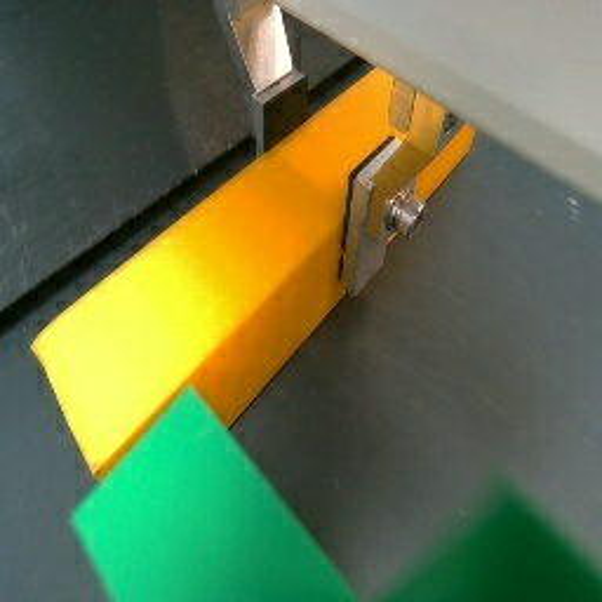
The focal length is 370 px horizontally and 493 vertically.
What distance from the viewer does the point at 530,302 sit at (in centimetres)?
15.2

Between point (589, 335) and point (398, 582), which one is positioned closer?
point (398, 582)

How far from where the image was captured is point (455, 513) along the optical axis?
114 millimetres

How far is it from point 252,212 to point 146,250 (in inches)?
1.32

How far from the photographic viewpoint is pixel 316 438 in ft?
0.412

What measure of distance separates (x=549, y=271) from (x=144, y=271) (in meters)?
0.164

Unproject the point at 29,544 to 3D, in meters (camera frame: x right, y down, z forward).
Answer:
(-0.080, 0.055, 0.111)

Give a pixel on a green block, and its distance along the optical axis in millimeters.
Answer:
[201, 509], 72 millimeters

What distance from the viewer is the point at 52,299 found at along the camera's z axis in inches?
6.01

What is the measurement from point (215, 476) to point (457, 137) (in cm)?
15.6

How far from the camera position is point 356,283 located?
13.0 cm

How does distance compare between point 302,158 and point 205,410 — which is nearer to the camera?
point 205,410

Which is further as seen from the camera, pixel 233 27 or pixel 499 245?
pixel 499 245

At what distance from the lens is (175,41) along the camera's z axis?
0.561 feet

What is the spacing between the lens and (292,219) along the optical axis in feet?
0.388

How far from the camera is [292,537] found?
69 millimetres

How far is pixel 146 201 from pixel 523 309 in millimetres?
166

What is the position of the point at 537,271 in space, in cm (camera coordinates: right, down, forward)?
(10.6, -1.1, 15.9)
